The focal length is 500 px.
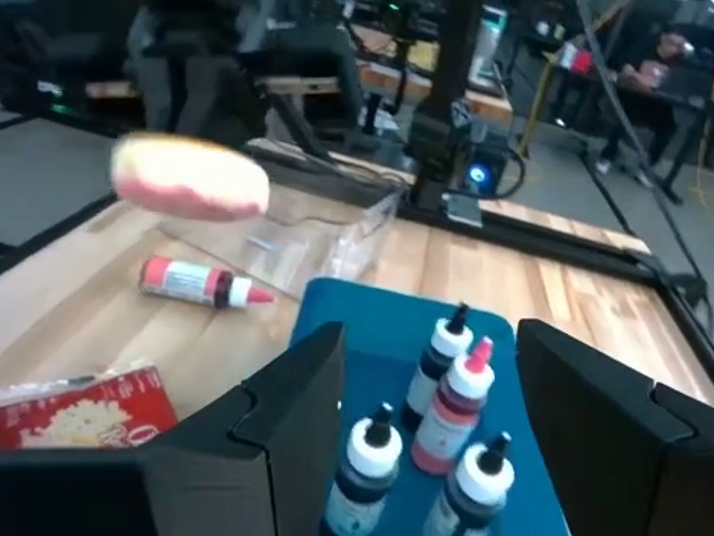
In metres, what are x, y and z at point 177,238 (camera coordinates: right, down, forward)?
(-0.198, -0.033, 0.564)

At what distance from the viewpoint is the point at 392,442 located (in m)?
0.266

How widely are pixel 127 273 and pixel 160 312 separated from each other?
6.9 cm

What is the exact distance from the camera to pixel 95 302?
455 mm

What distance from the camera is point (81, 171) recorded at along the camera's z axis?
239.5cm

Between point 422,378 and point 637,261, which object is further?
point 637,261

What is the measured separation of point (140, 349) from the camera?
419mm

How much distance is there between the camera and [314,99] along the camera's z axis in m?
0.300

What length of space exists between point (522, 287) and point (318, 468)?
0.590 m

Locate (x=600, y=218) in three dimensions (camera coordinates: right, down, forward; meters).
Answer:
(1.689, -0.343, 3.276)

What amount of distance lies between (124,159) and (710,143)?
535.0 cm

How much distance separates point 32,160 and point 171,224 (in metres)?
2.253

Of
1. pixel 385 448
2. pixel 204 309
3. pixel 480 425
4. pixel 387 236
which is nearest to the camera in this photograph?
pixel 385 448

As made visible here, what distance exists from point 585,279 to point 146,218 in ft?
1.912

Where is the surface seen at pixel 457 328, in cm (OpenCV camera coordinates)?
(7.3, 4.3, 35.2)

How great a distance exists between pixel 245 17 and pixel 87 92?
0.110 meters

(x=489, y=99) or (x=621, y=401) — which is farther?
(x=489, y=99)

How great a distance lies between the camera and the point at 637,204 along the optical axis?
365.9cm

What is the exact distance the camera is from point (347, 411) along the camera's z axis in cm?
40.3

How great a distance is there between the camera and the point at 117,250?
0.524 metres

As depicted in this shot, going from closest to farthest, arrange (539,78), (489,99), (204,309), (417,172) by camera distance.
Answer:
(204,309)
(417,172)
(489,99)
(539,78)

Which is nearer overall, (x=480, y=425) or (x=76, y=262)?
(x=480, y=425)

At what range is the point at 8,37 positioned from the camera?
698mm
